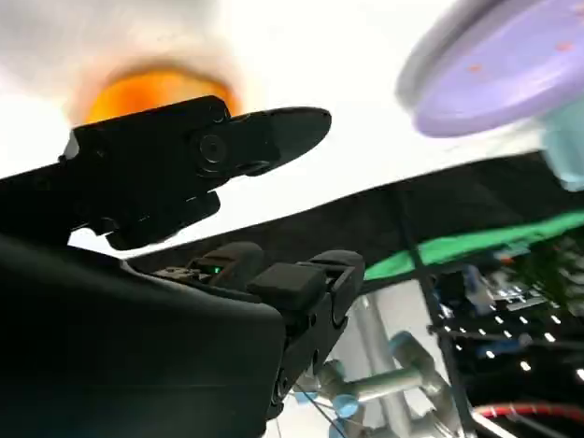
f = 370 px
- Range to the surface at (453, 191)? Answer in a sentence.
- Measured from the camera, the surface at (453, 191) is 89.7 centimetres away.
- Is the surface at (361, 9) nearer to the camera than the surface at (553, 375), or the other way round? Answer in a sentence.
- Of the surface at (361, 9) and the surface at (553, 375), the one nearer the lens is the surface at (361, 9).
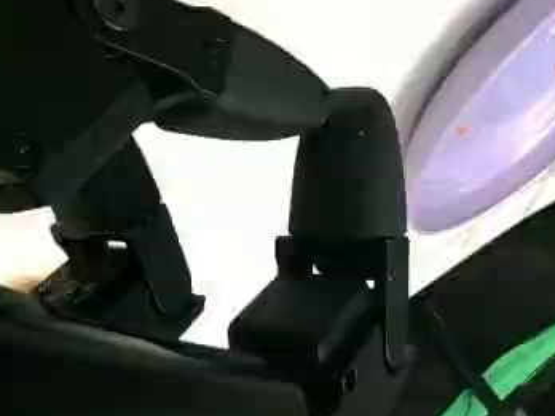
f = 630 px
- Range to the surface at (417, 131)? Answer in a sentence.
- Measured from the camera, the surface at (417, 131) is 29.8 centimetres away.
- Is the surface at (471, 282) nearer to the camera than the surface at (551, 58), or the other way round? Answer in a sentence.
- Of the surface at (471, 282) and the surface at (551, 58), the one nearer the lens is the surface at (551, 58).
